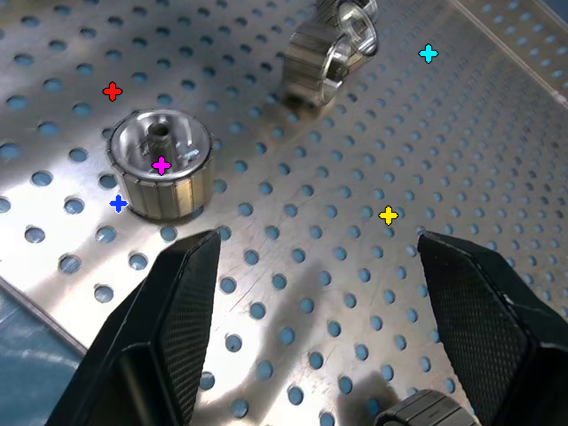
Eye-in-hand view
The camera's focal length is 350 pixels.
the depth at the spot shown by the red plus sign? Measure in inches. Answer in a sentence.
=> The spot shown by the red plus sign lies at roughly 5.9 inches from the camera.
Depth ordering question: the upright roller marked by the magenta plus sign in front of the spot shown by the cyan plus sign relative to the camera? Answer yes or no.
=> Yes
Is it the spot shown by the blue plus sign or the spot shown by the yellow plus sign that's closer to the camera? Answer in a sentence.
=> Measured from the camera, the closer of the spot shown by the blue plus sign and the spot shown by the yellow plus sign is the spot shown by the blue plus sign.
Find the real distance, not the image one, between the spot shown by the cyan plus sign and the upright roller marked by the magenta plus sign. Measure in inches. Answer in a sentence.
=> From the spot shown by the cyan plus sign to the upright roller marked by the magenta plus sign it is 9.5 inches.
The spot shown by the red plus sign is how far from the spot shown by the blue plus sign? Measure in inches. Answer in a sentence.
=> A string stretched from the spot shown by the blue plus sign to the spot shown by the red plus sign would measure 2.1 inches.
